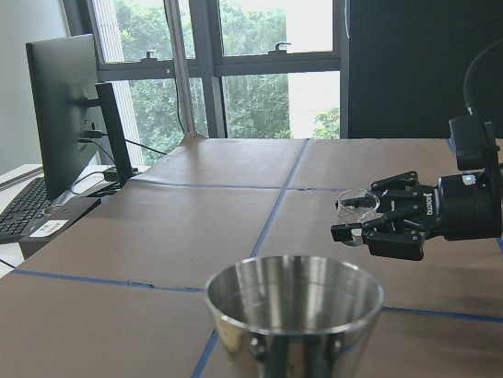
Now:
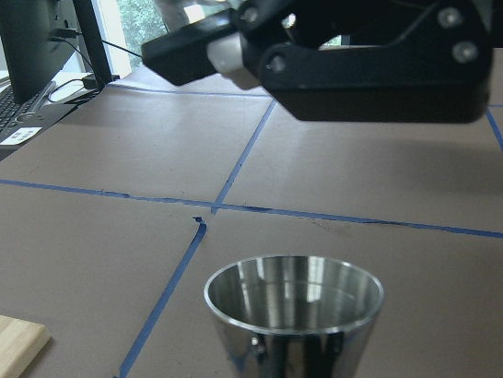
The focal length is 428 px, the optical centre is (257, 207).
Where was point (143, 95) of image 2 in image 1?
[162, 189]
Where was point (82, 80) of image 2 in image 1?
[103, 173]
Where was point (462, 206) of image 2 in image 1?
[462, 292]
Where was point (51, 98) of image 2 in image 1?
[74, 190]
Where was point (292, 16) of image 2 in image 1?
moved
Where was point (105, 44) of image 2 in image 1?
[127, 142]
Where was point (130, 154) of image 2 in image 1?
[152, 246]
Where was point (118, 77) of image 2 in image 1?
[137, 171]
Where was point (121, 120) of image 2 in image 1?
[142, 213]
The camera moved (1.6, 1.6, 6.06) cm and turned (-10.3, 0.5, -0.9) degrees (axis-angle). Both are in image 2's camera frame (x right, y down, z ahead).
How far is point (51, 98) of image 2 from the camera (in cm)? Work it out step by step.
Match in image 1: (74, 190)
Lens distortion: small
Without the rotation = (74, 190) rotated by (10.3, -0.5, 0.9) degrees = (66, 108)
Shift in x = 66 - 51 = 15 px
Pixels from centre = 66 - 257 = -191 px
Depth = (focal length * move right - pixels from centre * move ahead) / shift = (428 * 1.6 - (-191) * 6.06) / 15 = (684.8 - (-1157.46)) / 15 = 1842.26 / 15 = 122.8 cm
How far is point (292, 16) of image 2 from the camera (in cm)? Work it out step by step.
Match in image 1: it moved, so can't triangulate
Estimated depth ~ 17.3 cm
